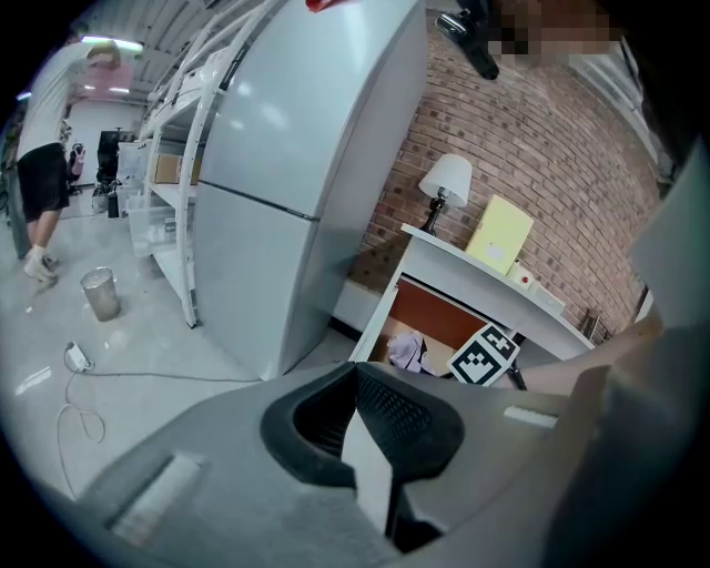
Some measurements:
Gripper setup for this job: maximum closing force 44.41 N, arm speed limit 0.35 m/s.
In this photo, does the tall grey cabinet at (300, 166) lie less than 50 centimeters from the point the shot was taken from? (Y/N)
Y
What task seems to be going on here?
Handling something at an open drawer
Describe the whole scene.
A fisheye view from a gripper shows an indoor workspace with a brick-patterned wall, a large pale fridge-like unit and a white piece of furniture with items on top. White shelving and a person stand off to one side on a shiny pale floor. A cable runs across the floor near a bin.
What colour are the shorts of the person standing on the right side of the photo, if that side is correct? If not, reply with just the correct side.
Left
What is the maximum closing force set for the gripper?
44.41 N
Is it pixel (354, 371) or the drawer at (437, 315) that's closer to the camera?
pixel (354, 371)
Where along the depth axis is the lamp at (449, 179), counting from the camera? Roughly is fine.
52 centimeters
